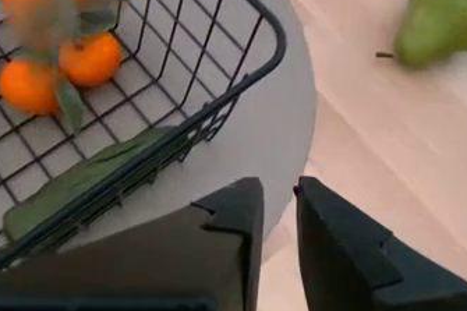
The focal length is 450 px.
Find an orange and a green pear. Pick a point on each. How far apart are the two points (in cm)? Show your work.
Orange: pixel (89, 56), depth ≈ 32.1 cm
Green pear: pixel (455, 20), depth ≈ 35.4 cm
Offset in the image plane ≈ 28.1 cm
Depth offset = 35.4 - 32.1 = 3.3 cm
Total distance = √(offset in the image plane² + depth offset²) = √(28.1² + 3.3²) = 28.3 cm
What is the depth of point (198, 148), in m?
0.34
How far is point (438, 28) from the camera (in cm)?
36.0
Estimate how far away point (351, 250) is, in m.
0.07
